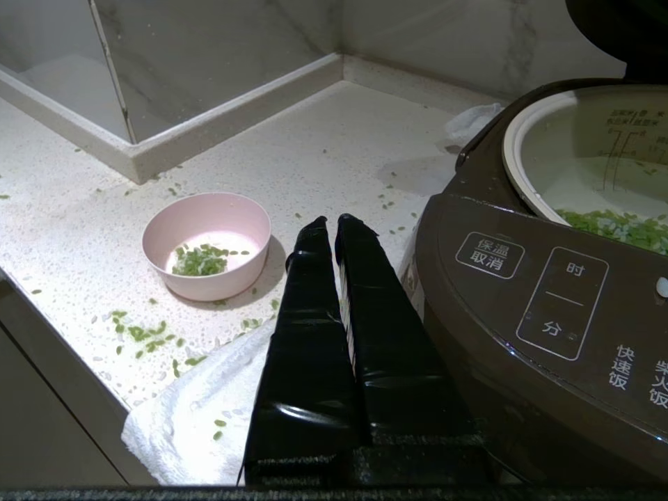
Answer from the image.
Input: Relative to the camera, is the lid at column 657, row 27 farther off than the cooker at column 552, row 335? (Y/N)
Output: Y
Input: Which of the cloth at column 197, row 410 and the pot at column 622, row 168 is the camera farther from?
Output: pot
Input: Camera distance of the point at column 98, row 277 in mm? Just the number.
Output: 417
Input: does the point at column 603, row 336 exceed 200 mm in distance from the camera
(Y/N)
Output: N
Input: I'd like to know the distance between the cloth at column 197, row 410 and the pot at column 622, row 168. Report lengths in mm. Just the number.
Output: 383
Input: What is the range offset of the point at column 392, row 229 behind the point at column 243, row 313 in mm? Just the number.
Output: 81
